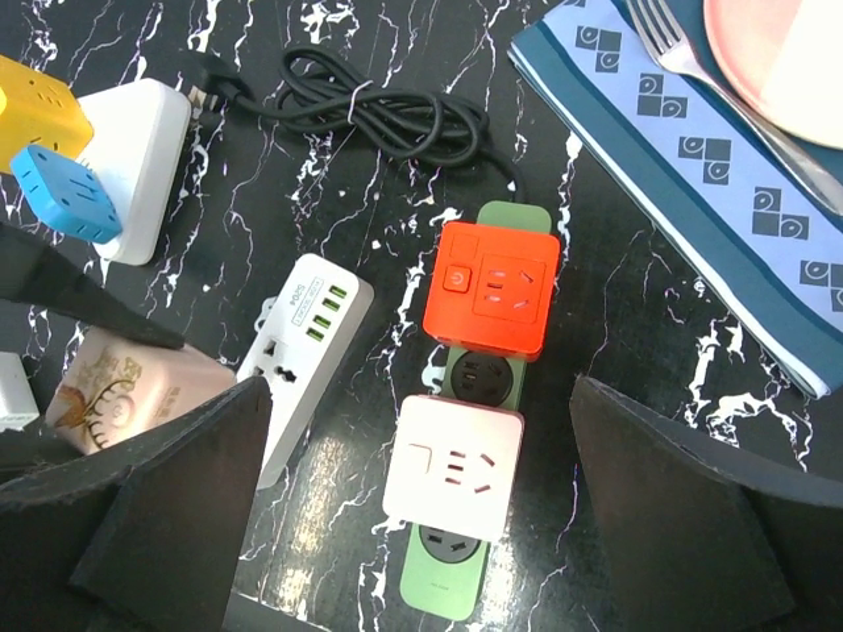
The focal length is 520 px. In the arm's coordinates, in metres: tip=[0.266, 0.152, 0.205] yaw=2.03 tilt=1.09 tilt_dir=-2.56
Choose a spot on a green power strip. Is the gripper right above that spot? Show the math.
Green power strip: pixel (443, 589)
Where the gripper would land: (470, 403)
Gap right in the picture: about -0.027 m
Gap up in the picture: about -0.103 m
Picture right, in the arm's axes = (cos(yaw), sin(yaw)) = (cos(2.03), sin(2.03)) = (-0.443, 0.896)
Picture up, in the arm's axes = (-sin(yaw), cos(yaw)) = (-0.896, -0.443)
Move = gap right * picture right + gap up * picture up = -0.027 * (-0.443, 0.896) + (-0.103) * (-0.896, -0.443) = (0.104, 0.021) m
New position = tip + move = (0.266, 0.152) + (0.104, 0.021) = (0.370, 0.173) m
Length of the move = sqrt(0.104^2 + 0.021^2) = 0.106 m
Lined up (within 0.02 m)? 0.106 >= 0.02, so no
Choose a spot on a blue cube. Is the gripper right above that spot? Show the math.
Blue cube: pixel (66, 196)
Where the gripper would land: (470, 403)
Gap right in the picture: about -0.260 m
Gap up in the picture: about 0.135 m
Picture right, in the arm's axes = (cos(yaw), sin(yaw)) = (cos(2.03), sin(2.03)) = (-0.443, 0.896)
Picture up, in the arm's axes = (-sin(yaw), cos(yaw)) = (-0.896, -0.443)
Move = gap right * picture right + gap up * picture up = -0.260 * (-0.443, 0.896) + 0.135 * (-0.896, -0.443) = (-0.006, -0.293) m
New position = tip + move = (0.266, 0.152) + (-0.006, -0.293) = (0.260, -0.141) m
Length of the move = sqrt((-0.006)^2 + (-0.293)^2) = 0.293 m
Lined up (within 0.02 m)? 0.293 >= 0.02, so no
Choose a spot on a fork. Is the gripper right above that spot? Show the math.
Fork: pixel (663, 36)
Where the gripper would land: (470, 403)
Gap right in the picture: about 0.124 m
Gap up in the picture: about 0.244 m
Picture right, in the arm's axes = (cos(yaw), sin(yaw)) = (cos(2.03), sin(2.03)) = (-0.443, 0.896)
Picture up, in the arm's axes = (-sin(yaw), cos(yaw)) = (-0.896, -0.443)
Move = gap right * picture right + gap up * picture up = 0.124 * (-0.443, 0.896) + 0.244 * (-0.896, -0.443) = (-0.274, 0.003) m
New position = tip + move = (0.266, 0.152) + (-0.274, 0.003) = (-0.008, 0.155) m
Length of the move = sqrt((-0.274)^2 + 0.003^2) = 0.274 m
Lined up (within 0.02 m)? 0.274 >= 0.02, so no
